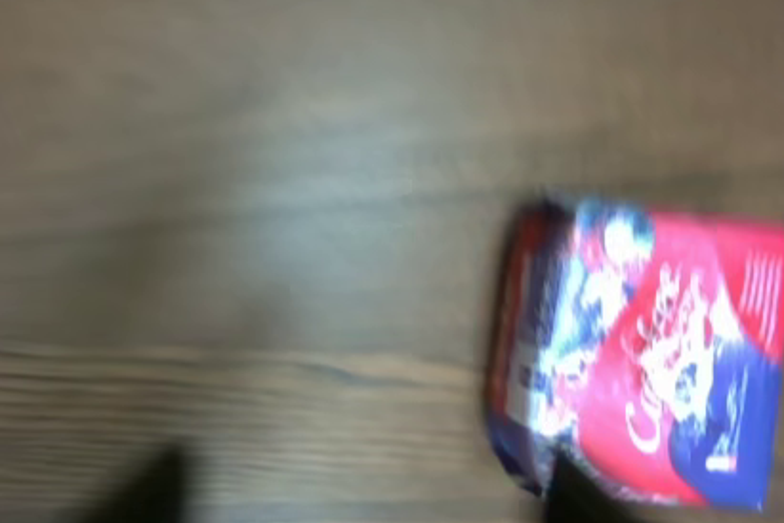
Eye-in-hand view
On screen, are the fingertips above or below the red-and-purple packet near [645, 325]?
In the shot, the fingertips are below the red-and-purple packet near [645, 325].
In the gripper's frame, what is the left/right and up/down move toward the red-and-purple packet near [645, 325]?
It's 12.3 centimeters right and 6.9 centimeters down.
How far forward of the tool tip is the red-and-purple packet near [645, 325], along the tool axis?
About 14.8 centimeters.
